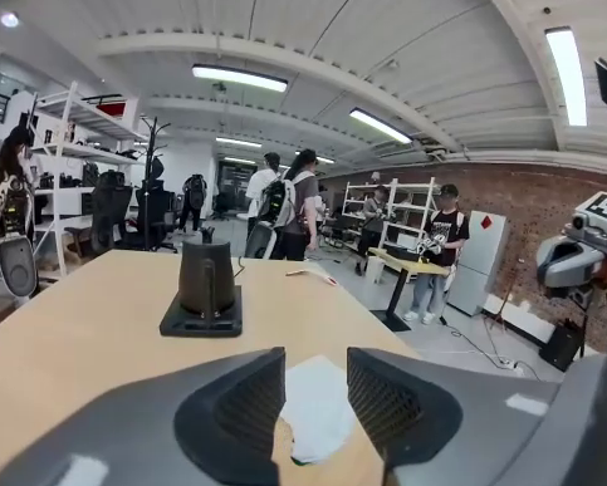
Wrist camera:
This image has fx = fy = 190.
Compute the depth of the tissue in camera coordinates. approx. 0.16 m
